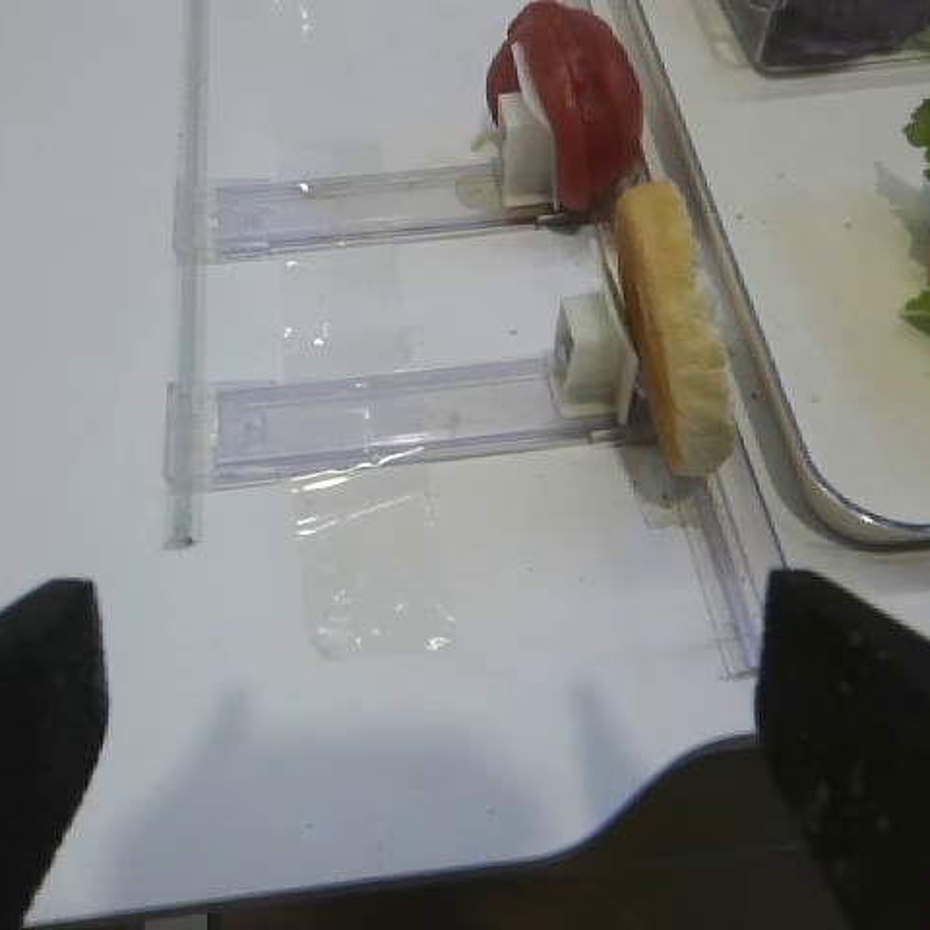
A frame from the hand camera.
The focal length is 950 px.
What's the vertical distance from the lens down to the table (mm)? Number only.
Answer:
275
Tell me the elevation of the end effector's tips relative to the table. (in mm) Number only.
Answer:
158
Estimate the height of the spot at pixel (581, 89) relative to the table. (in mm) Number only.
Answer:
57
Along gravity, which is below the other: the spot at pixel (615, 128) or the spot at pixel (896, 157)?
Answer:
spot at pixel (896, 157)
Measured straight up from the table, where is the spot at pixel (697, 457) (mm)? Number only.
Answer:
50
